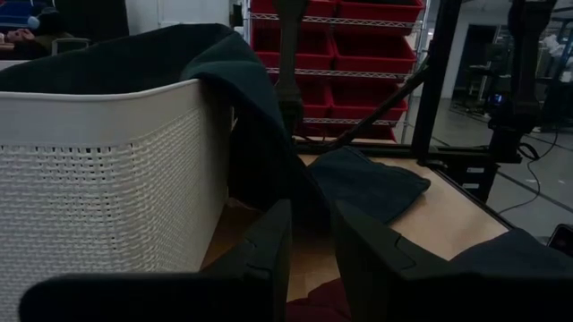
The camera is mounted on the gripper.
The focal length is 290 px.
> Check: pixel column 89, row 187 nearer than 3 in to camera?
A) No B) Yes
A) No
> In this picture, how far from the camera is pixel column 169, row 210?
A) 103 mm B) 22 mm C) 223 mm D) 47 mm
C) 223 mm
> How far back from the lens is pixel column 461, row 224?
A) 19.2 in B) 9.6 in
A) 19.2 in
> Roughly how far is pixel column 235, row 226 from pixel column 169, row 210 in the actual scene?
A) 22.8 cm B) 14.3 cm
A) 22.8 cm
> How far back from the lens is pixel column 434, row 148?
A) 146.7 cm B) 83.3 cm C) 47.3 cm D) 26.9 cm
B) 83.3 cm
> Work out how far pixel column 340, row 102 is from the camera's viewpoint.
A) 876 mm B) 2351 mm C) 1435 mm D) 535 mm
B) 2351 mm
